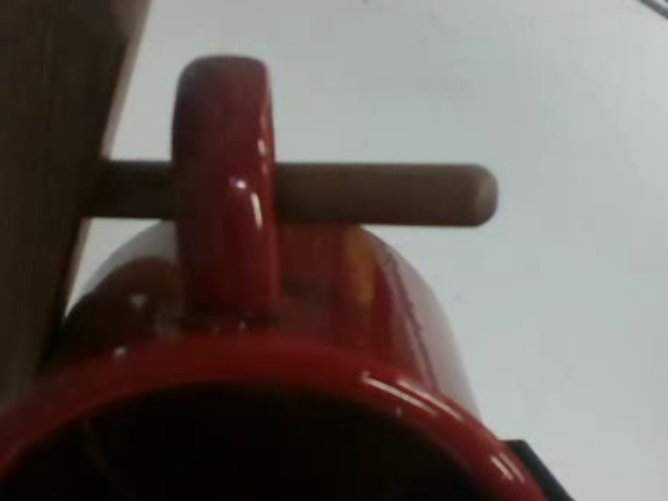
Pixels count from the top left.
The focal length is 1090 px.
Operator: how far away is the horizontal wooden peg at (366,193) from the point at (519,148)
Answer in cm. Number only.
Robot: 43.6
Operator: How much extra distance from the camera does the point at (613,294) have compared with the horizontal wooden peg at (366,193), in cm? Number only.
Robot: 39.4
Operator: depth of the point at (424,224)
Answer in cm. Number only.
Robot: 16.2
